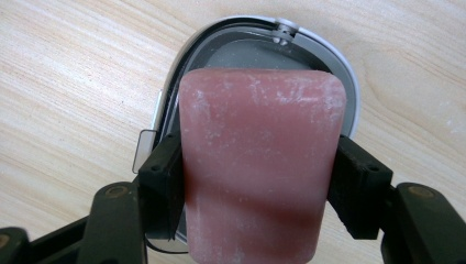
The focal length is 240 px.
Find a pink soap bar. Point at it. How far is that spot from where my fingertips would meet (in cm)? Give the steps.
Where the fingertips would meet: at (251, 145), depth ≈ 11.2 cm
Pink soap bar: at (261, 116), depth ≈ 7.1 cm
Forward = object depth − fingertip depth = 7.1 − 11.2 = -4.1 cm
Right of the fingertips ≈ 0.0 cm
Down from the fingertips ≈ -1.1 cm
Distance = √(forward² + right² + down²) = √((-4.1)² + 0.0² + (-1.1)²) = 4.2 cm
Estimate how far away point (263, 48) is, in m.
0.127
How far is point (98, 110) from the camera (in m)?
0.169
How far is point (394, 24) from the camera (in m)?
0.136
